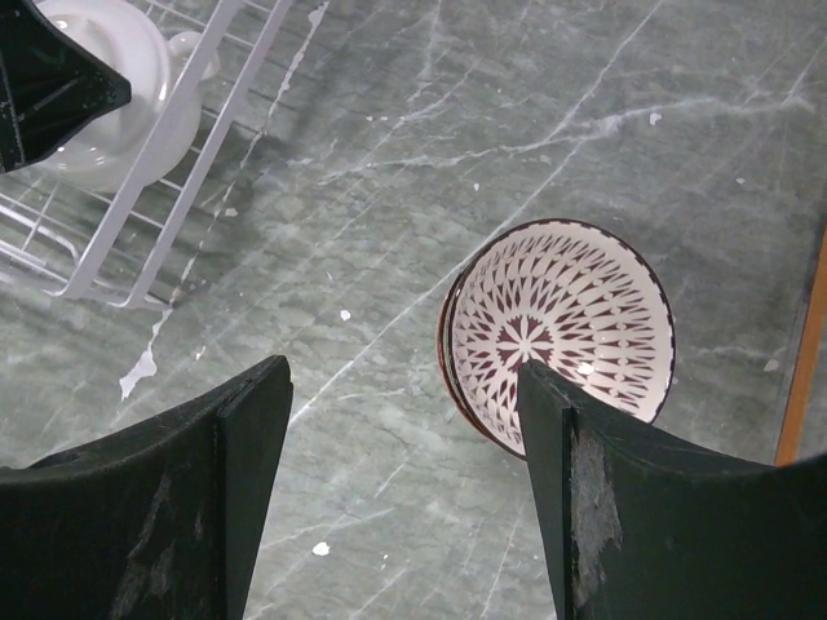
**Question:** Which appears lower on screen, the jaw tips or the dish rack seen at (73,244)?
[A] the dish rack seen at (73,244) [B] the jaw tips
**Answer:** [B]

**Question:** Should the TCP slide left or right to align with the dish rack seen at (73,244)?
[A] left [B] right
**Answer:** [A]

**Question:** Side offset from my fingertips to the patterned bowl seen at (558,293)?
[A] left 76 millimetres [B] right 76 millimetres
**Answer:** [B]

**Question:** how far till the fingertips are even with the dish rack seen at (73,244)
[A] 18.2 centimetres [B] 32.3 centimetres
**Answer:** [A]

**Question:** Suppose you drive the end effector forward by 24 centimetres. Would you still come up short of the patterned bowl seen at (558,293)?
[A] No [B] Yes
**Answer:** [A]

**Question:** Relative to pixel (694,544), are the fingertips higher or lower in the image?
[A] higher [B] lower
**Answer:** [A]

